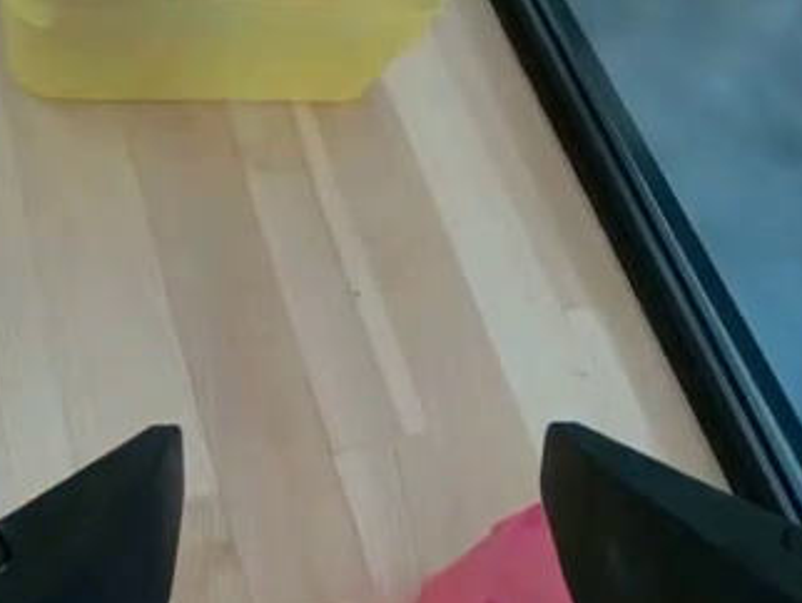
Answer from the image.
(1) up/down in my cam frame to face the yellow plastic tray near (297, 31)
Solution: up
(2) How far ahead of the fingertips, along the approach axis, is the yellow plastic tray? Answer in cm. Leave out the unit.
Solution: 26.0
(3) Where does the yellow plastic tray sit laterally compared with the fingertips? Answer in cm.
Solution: 1.1 to the left
